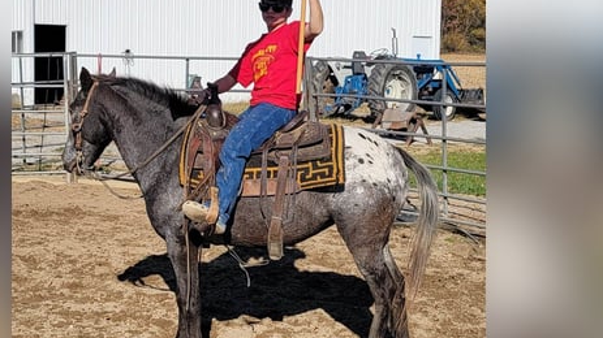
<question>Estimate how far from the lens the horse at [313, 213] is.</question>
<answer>~459.7 cm</answer>
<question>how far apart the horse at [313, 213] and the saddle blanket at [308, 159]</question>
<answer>~30.7 cm</answer>
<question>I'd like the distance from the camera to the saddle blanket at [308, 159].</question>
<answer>~455.2 cm</answer>
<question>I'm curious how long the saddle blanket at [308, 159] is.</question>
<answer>~88.6 cm</answer>
